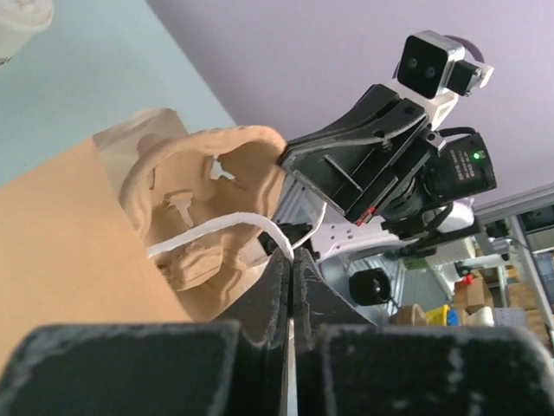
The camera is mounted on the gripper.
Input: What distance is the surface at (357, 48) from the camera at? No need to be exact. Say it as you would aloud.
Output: Seven hundred millimetres.
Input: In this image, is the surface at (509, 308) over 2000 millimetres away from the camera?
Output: Yep.
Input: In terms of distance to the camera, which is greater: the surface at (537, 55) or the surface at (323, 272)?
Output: The surface at (323, 272).
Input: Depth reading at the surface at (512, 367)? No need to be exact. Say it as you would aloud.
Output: Thirty millimetres.
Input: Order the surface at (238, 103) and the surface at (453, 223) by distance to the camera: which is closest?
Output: The surface at (453, 223).
